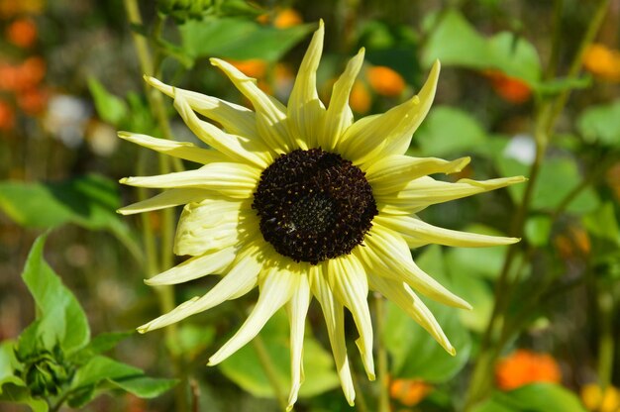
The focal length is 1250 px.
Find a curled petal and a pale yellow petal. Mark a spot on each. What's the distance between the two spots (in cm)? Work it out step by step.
Curled petal: at (261, 311), depth ≈ 39.0 cm
Pale yellow petal: at (436, 192), depth ≈ 38.3 cm
Gap across the image ≈ 6.5 cm
Depth gap = 39.0 − 38.3 = 0.7 cm
Distance = √(gap across the image² + depth gap²) = √(6.5² + 0.7²) = 6.5 cm
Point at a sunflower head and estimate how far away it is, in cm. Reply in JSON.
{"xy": [306, 209], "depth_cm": 40.7}
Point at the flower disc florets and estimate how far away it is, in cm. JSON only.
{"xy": [314, 205], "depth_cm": 40.7}
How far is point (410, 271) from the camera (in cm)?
38.5
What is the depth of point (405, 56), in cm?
56.7
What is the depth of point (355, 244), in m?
0.402
